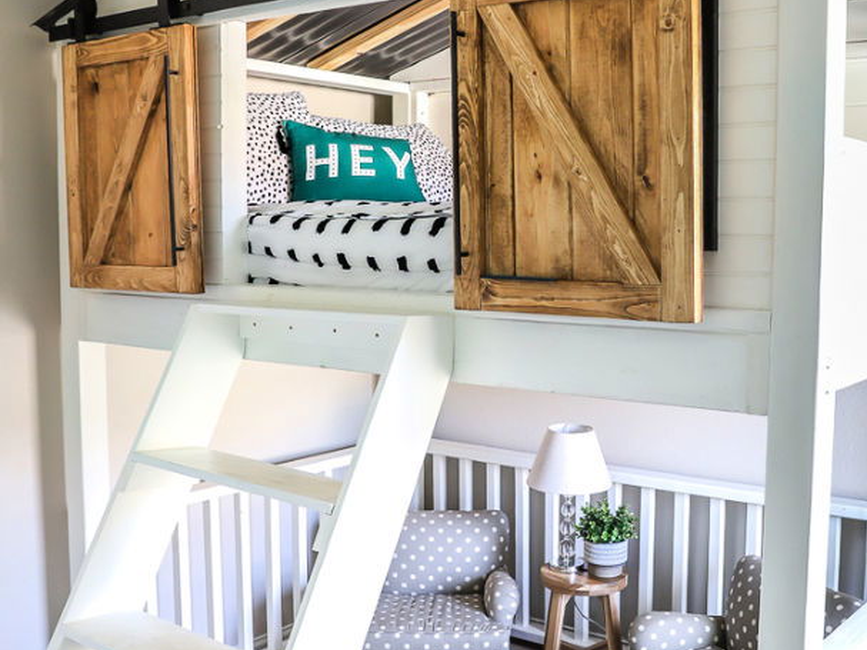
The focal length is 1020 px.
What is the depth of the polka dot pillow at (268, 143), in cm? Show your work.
Opposite edges: (278, 92), (278, 204)
Actual span ≈ 32.3 cm
Span in pixels = 204 − 92 = 112 px
Depth = focal length × actual span / span in pixels = 1020 × 32.3 / 112 = 294.2 cm
